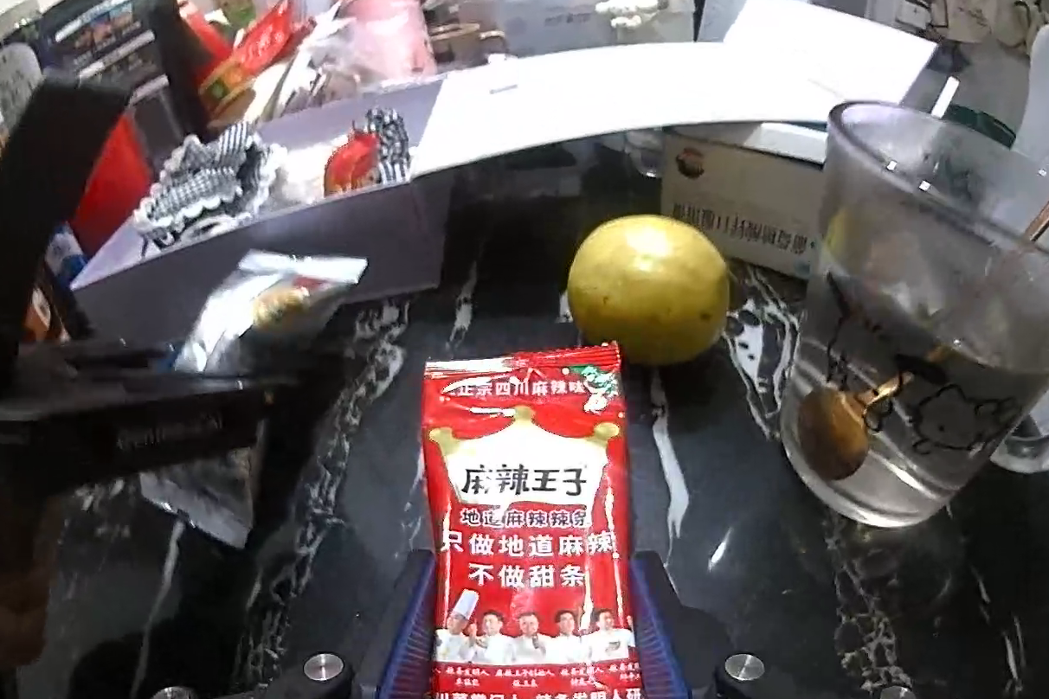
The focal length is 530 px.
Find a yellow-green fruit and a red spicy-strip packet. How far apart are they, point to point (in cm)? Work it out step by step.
Yellow-green fruit: at (647, 288), depth ≈ 16.5 cm
Red spicy-strip packet: at (533, 569), depth ≈ 11.7 cm
Offset in the image plane ≈ 8.5 cm
Depth offset = 16.5 - 11.7 = 4.8 cm
Distance = sqrt(offset in the image plane^2 + depth offset^2) = sqrt(8.5^2 + 4.8^2) = 9.8 cm
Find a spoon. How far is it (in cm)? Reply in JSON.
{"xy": [834, 433], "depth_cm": 13.5}
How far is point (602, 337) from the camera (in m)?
0.184
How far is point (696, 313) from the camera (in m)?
0.166
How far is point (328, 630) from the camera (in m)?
0.145
